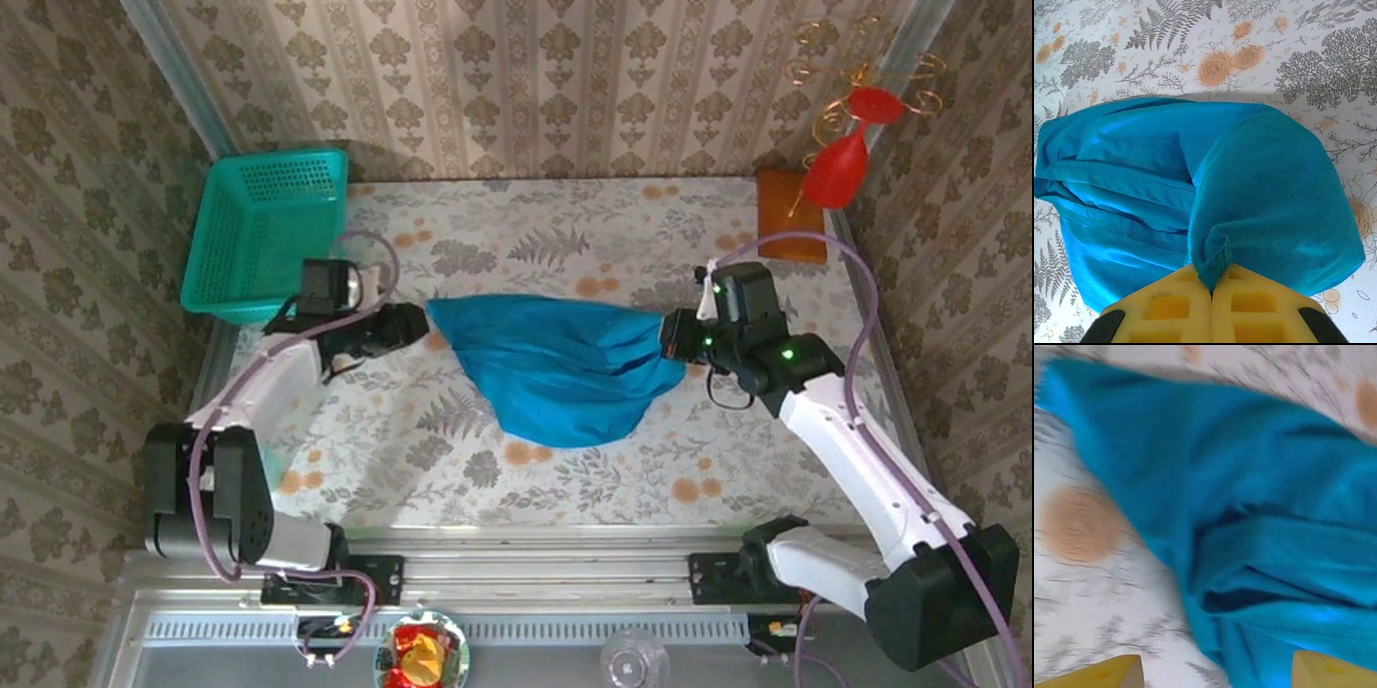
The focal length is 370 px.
Report the point-to-point distance between the t-shirt near <1311, 555> and the spot at pixel <1231, 516>. around 4.9 centimetres
Say the depth of the t-shirt near <1311, 555>. around 20.2 centimetres
Estimate the real-world distance between the spot at pixel <1155, 532> and the spot at pixel <1181, 468>. around 3.4 centimetres
How far away does the spot at pixel <1253, 587> sit from the point where this was shot? around 19.3 centimetres
